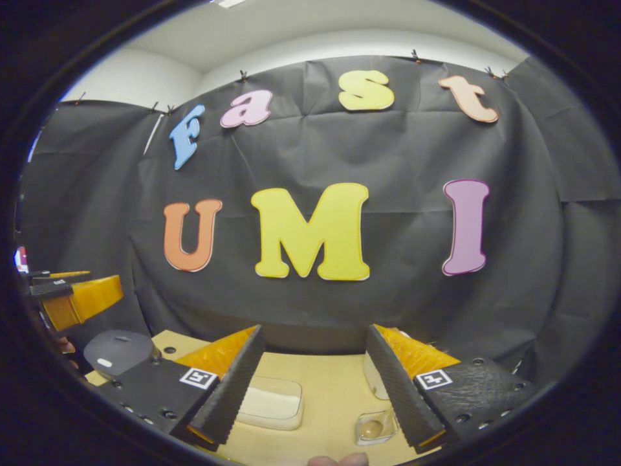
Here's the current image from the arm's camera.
Now find how far point 466,299 is from point 248,210. In cm, please. No need to be exact.
=> 77 centimeters.
Now find how far point 259,381 is from point 228,145. In cm, please. No need to be exact.
=> 96 centimeters.
Now find how far point 319,294 is from point 186,233. In cm, please. No need to be exact.
=> 58 centimeters.
Estimate depth: point 248,210. In cm, please. No need to be exact.
=> 68 centimeters.
